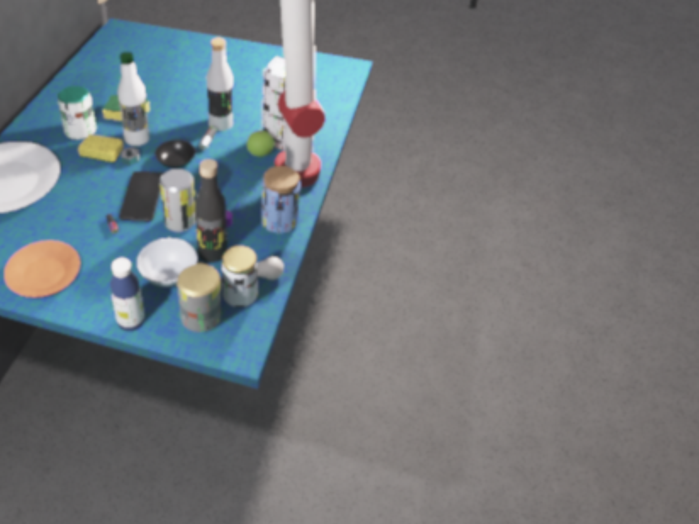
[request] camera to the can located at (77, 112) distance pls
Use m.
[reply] roughly 1.57 m
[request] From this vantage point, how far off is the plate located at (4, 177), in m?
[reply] roughly 1.51 m
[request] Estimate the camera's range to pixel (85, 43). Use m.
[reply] roughly 1.98 m
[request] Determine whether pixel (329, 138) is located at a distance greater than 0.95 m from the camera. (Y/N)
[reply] Y
